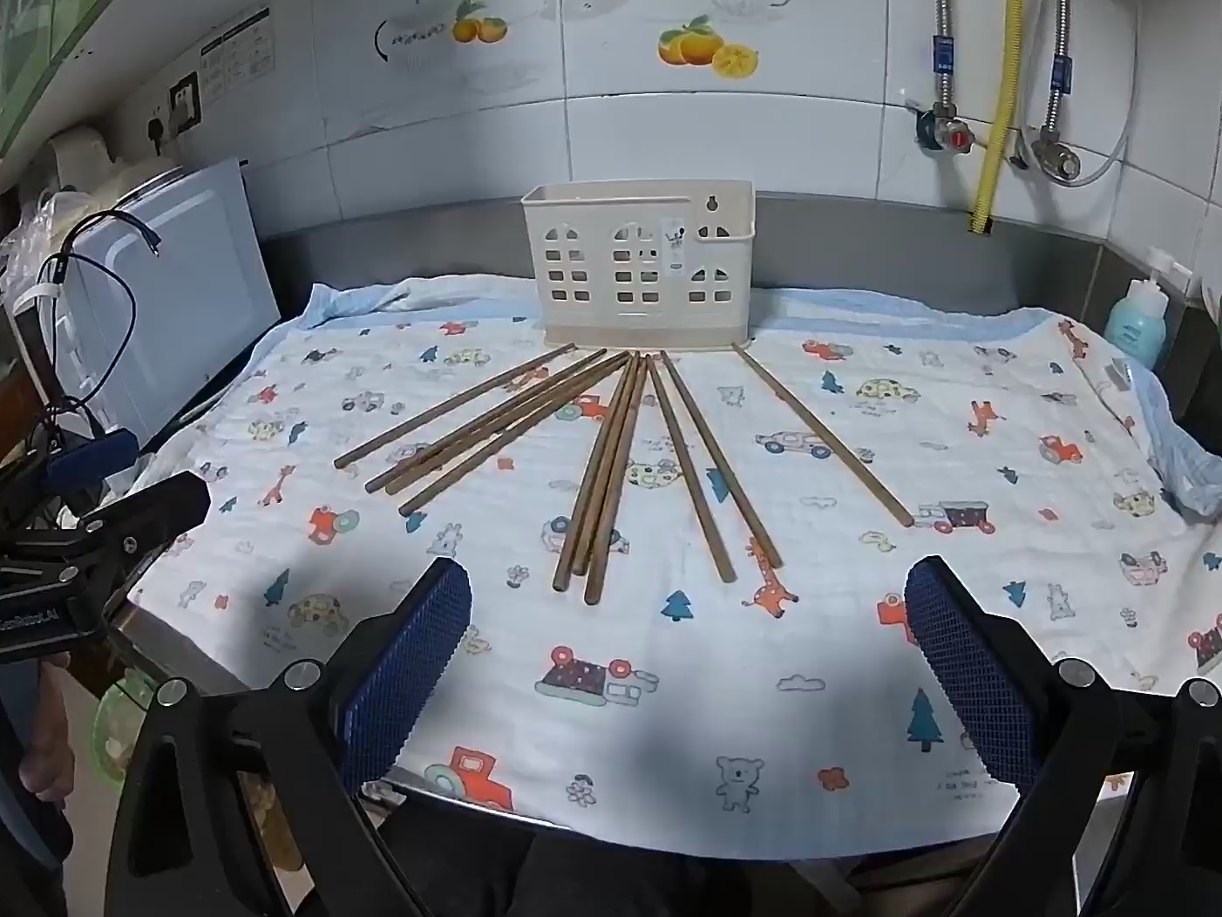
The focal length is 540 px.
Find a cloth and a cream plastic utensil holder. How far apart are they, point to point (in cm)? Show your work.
Cloth: pixel (769, 717), depth ≈ 21.8 cm
Cream plastic utensil holder: pixel (648, 265), depth ≈ 43.6 cm
Difference across the image ≈ 27.2 cm
Depth difference = 43.6 - 21.8 = 21.8 cm
Total distance = √(difference across the image² + depth difference²) = √(27.2² + 21.8²) = 34.9 cm
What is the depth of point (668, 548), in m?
0.303
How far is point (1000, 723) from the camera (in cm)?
6.4
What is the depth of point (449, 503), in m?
0.333
